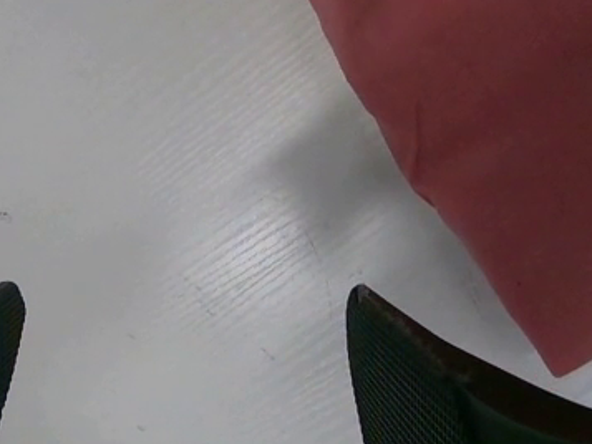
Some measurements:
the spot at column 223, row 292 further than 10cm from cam yes
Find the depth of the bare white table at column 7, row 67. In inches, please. Looks like 10.8in.
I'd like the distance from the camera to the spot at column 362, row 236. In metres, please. 0.250m from the camera.
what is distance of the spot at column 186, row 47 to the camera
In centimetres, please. The spot at column 186, row 47 sits about 25.4cm away.
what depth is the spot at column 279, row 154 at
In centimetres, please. I'd say 25.3cm.
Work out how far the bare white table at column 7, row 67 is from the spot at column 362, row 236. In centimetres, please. Around 17.2cm, point to point.
